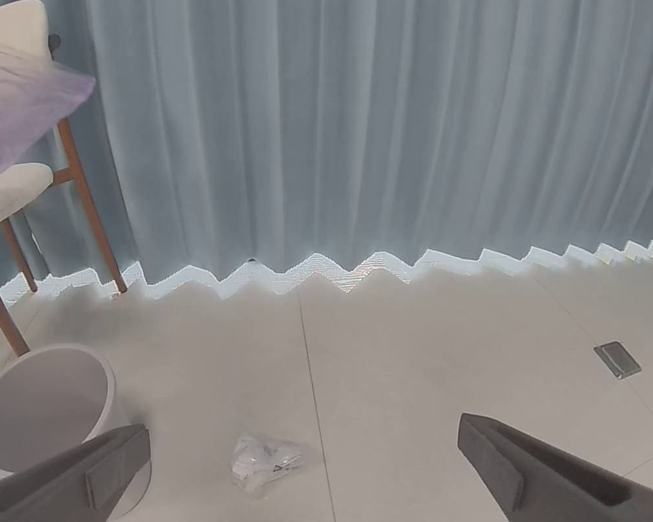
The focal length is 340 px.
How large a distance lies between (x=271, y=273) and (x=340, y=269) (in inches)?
8.32

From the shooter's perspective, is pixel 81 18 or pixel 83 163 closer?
pixel 81 18

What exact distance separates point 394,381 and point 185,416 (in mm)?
441

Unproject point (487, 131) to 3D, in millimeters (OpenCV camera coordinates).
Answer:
(444, -354, 847)

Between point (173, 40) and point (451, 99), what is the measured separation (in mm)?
667

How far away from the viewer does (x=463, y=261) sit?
1.106 meters

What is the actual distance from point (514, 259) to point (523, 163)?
1.169 ft

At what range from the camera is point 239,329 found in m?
0.821

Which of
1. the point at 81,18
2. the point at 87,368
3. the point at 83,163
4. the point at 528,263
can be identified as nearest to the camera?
the point at 87,368

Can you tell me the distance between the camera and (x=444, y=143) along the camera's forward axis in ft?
2.741

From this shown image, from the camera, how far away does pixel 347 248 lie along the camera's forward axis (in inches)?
37.53

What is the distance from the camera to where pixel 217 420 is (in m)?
0.603

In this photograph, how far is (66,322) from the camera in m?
0.788

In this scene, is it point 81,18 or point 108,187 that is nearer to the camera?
point 81,18

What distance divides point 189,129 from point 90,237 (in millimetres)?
430

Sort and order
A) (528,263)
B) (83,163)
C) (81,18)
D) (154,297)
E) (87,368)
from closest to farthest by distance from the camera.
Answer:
(87,368)
(81,18)
(83,163)
(154,297)
(528,263)

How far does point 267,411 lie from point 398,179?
0.660 metres

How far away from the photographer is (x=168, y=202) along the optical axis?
86.2 cm

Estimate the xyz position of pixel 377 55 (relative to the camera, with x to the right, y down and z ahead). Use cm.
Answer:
(11.8, -46.1, 69.0)

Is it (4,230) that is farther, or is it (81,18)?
(4,230)

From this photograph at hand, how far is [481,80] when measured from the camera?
0.774 meters

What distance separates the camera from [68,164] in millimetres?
672

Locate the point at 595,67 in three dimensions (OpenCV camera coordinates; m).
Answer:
(0.805, -0.572, 0.762)
